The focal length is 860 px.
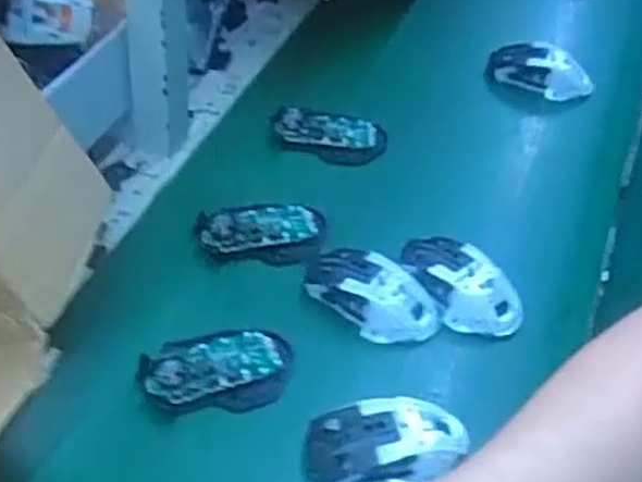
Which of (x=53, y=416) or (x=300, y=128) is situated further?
(x=300, y=128)

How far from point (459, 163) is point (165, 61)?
1.038 ft

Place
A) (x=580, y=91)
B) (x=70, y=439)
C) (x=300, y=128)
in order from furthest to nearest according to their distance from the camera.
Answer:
(x=580, y=91), (x=300, y=128), (x=70, y=439)

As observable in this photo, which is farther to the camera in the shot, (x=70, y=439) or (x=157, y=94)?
(x=157, y=94)

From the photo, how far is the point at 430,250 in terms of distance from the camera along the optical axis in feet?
2.454

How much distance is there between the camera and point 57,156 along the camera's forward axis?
0.657m

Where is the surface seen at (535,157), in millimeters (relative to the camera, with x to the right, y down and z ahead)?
(225, -88, 910)

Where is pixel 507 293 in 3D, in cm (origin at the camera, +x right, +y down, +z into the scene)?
(15.4, 4.3, 71.5)

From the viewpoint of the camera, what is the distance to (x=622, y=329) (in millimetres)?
389

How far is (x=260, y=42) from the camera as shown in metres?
1.009

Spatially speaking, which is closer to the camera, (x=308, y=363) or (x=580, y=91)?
(x=308, y=363)

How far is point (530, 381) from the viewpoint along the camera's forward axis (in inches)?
27.79

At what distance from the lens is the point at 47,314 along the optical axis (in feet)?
2.365

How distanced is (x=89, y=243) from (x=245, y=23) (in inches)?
16.62

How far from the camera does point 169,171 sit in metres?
0.831

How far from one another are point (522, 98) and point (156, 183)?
1.368ft

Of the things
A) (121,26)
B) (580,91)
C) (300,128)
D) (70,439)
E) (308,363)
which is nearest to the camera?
(70,439)

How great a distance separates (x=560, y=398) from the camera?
0.360 m

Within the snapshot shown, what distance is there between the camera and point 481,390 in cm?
68.8

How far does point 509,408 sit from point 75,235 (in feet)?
1.240

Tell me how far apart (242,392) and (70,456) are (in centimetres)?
13.0

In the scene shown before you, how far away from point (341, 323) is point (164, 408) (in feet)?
0.540

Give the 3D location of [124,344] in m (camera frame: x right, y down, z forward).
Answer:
(-0.153, 0.080, 0.669)
